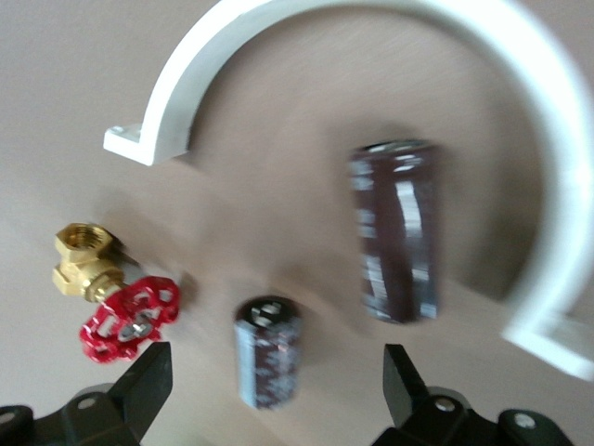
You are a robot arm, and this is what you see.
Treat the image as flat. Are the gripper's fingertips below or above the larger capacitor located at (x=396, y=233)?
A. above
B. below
B.

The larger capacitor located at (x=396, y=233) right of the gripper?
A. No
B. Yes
B.

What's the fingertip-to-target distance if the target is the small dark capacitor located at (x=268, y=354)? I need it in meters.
0.009 meters

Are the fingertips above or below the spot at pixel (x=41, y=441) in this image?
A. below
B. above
B.

